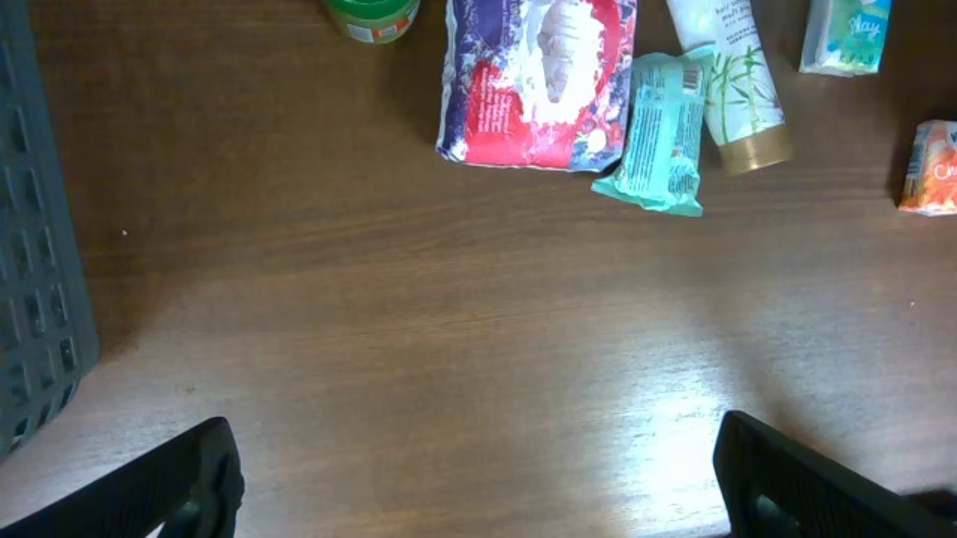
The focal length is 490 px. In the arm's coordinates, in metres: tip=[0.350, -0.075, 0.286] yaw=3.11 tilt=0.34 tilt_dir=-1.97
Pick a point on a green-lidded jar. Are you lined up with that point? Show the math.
Green-lidded jar: at (374, 21)
Spot straight below the gripper: (432, 260)
Offset right in the picture ≈ -0.037 m
Offset up in the picture ≈ 0.155 m
Picture right, in the arm's axes = (cos(yaw), sin(yaw)) = (cos(3.11), sin(3.11)) = (-1.000, 0.032)
Picture up, in the arm's axes = (-sin(yaw), cos(yaw)) = (-0.032, -1.000)
Move = offset right × picture right + offset up × picture up = -0.037 × (-1.000, 0.032) + 0.155 × (-0.032, -1.000) = (0.032, -0.156) m
New position = tip + move = (0.350, -0.075) + (0.032, -0.156) = (0.382, -0.231) m
Length of the move = √(0.032² + (-0.156)²) = 0.159 m
Lined up (within 0.02 m)? 0.159 ≥ 0.02, so no
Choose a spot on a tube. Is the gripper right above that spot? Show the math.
Tube: at (755, 139)
Spot straight below the gripper: (432, 260)
Offset right in the picture ≈ 0.237 m
Offset up in the picture ≈ 0.096 m
Picture right, in the arm's axes = (cos(yaw), sin(yaw)) = (cos(3.11), sin(3.11)) = (-1.000, 0.032)
Picture up, in the arm's axes = (-sin(yaw), cos(yaw)) = (-0.032, -1.000)
Move = offset right × picture right + offset up × picture up = 0.237 × (-1.000, 0.032) + 0.096 × (-0.032, -1.000) = (-0.240, -0.088) m
New position = tip + move = (0.350, -0.075) + (-0.240, -0.088) = (0.110, -0.163) m
Length of the move = √((-0.240)² + (-0.088)²) = 0.256 m
Lined up (within 0.02 m)? 0.256 ≥ 0.02, so no
